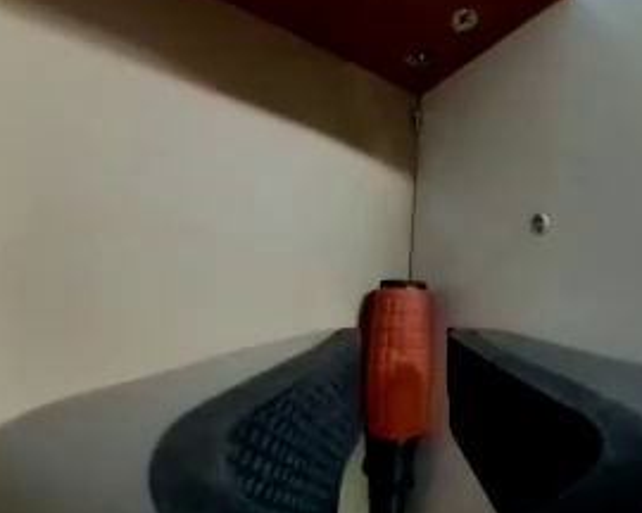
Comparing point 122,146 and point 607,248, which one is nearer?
point 607,248

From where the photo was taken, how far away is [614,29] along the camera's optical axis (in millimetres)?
75

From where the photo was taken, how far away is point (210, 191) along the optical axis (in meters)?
0.13

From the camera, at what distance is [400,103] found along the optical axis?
7.07 inches

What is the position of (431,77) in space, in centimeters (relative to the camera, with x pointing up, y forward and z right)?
(9.4, 16.6, 5.7)

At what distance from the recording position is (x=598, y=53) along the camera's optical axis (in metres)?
0.08

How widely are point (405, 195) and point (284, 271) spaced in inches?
2.91

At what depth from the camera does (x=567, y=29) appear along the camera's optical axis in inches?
3.70

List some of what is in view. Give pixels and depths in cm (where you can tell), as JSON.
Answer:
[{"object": "open wooden drawer", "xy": [77, 217], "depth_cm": 10.9}, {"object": "screwdriver", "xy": [400, 369]}]

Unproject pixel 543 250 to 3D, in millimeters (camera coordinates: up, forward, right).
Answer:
(-1, 101, 69)

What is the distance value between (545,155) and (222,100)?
12.4 centimetres

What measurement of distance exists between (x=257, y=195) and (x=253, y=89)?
0.05 m

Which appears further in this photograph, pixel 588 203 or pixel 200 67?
pixel 200 67

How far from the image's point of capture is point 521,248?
0.11 m

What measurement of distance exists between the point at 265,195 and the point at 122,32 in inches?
3.32

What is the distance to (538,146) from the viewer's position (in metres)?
0.11

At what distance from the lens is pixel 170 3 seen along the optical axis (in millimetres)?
124

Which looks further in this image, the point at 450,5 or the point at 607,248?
the point at 450,5
